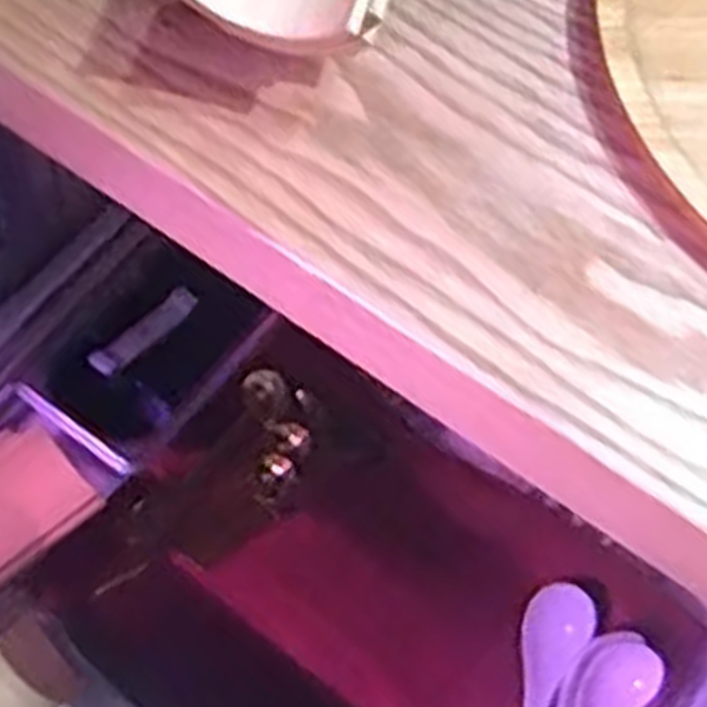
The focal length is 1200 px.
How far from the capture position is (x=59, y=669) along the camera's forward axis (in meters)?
0.723

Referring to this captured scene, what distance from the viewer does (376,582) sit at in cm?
77.7

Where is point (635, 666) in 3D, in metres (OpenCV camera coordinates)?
(0.169, 0.188, 0.743)

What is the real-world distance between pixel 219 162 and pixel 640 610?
1.622 ft

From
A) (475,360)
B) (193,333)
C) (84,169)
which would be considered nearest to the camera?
(475,360)

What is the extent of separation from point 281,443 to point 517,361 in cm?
42.2

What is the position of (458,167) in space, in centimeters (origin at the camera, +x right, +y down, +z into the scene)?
(3.7, -6.6, 42.9)

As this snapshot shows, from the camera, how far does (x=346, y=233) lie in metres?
0.410

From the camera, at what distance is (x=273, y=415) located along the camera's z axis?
0.819 metres

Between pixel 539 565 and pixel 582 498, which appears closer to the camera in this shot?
pixel 582 498

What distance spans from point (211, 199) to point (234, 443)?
0.414m

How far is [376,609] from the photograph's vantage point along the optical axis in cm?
76.9

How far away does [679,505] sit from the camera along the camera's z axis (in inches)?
14.78

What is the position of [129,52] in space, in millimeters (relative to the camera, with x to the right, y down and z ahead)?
(-83, -111, 437)

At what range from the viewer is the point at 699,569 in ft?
1.269

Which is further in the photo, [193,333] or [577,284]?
[193,333]

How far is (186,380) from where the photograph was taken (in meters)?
0.815

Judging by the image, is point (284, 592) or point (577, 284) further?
point (284, 592)

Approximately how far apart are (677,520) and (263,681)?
423 mm

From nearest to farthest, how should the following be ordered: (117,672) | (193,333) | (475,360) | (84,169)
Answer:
(475,360)
(84,169)
(117,672)
(193,333)

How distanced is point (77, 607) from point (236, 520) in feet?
0.386

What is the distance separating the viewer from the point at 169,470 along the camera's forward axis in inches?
31.53

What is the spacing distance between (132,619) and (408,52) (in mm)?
438
